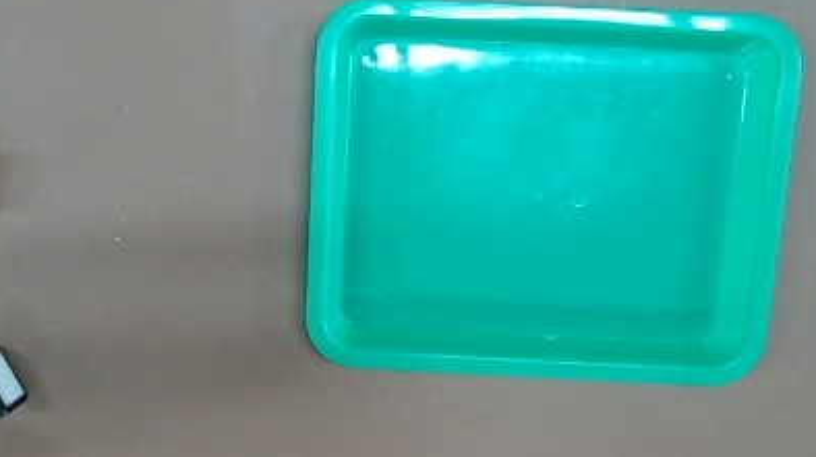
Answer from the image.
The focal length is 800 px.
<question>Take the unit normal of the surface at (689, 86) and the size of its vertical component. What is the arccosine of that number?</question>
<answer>1 degree</answer>
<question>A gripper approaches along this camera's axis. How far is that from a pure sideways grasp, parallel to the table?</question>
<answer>81 degrees</answer>
